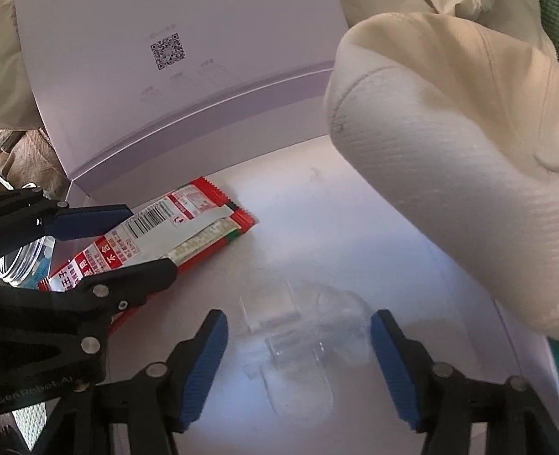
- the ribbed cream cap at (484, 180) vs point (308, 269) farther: point (308, 269)
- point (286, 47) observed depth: 14.6 cm
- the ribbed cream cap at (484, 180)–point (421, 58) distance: 8.8 cm
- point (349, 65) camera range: 7.6 cm
